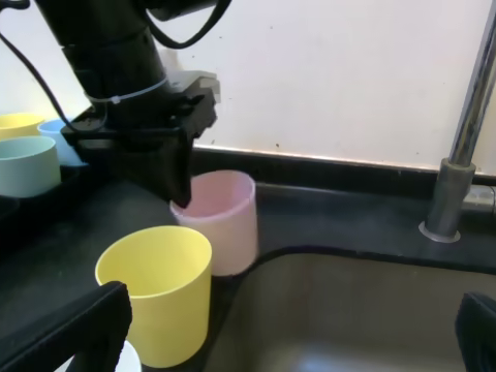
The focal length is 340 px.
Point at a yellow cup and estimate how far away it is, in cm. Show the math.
Location: (157, 259)
Endpoints: (137, 231), (198, 348)
Apparent span = sqrt((198 - 137)^2 + (348 - 231)^2) = 132 px
Actual span ≈ 9.8 cm
Depth = focal length * actual span / apparent span = 340 * 9.8 / 132 = 25.2 cm
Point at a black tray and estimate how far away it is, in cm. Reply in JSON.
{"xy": [7, 220], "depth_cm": 34.2}
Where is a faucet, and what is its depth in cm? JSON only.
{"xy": [458, 196], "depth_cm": 37.5}
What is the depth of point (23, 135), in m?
0.448
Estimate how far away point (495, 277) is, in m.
0.362
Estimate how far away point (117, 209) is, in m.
0.431
